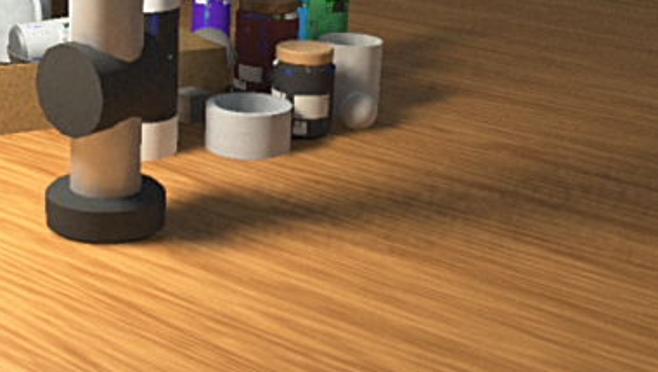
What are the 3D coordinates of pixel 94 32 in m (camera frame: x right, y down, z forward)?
(-0.190, -0.124, 0.922)

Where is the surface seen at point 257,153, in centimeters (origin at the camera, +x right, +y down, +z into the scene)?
(-7.6, -3.5, 120.3)

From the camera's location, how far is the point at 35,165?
3.757 feet

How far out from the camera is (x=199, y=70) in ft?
4.419

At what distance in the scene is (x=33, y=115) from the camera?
49.04 inches

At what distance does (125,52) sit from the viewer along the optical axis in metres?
0.935

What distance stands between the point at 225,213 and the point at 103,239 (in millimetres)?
134

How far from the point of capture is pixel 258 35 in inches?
50.84

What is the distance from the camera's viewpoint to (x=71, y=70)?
0.924m

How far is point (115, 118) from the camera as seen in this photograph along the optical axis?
937mm

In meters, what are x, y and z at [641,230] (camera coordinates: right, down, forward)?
(0.287, 0.041, 1.077)

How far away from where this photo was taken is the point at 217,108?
3.958 ft

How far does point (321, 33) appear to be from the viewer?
143.1 cm
